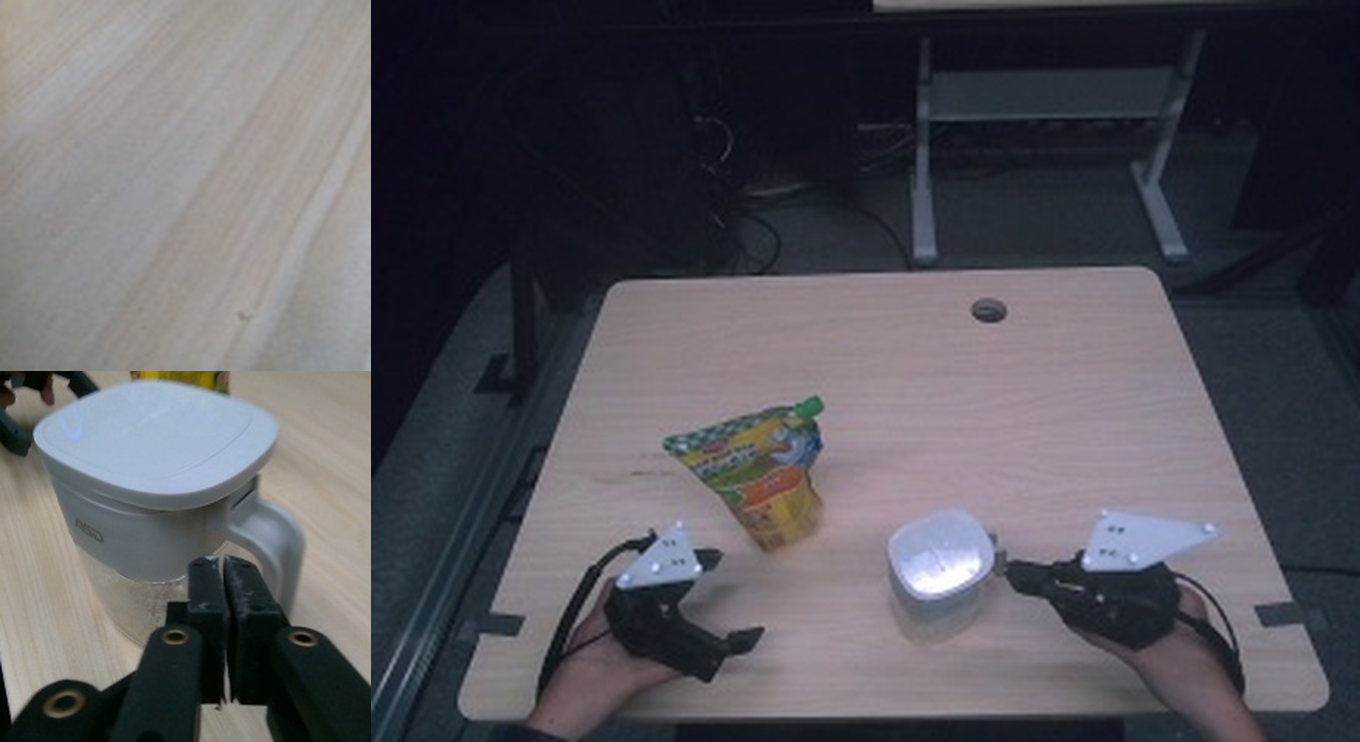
Which is at less depth: the surface at [360, 96] or the surface at [224, 185]?
A: the surface at [224, 185] B: the surface at [360, 96]
A
Give an estimate of the distance between the surface at [360, 96] and the surface at [200, 316].
A: 12.7 cm B: 7.4 cm C: 37.2 cm D: 21.7 cm
B
What distance is the surface at [200, 316] from the camera at?
A: 27.5 cm B: 12.9 cm
B
What is the Euclidean distance between the surface at [274, 125] and the surface at [295, 224]?
A: 2.6 cm B: 0.6 cm C: 1.2 cm D: 0.3 cm
A
Please report the distance between the lens and the surface at [295, 224].
A: 14.5 cm B: 9.2 cm
A
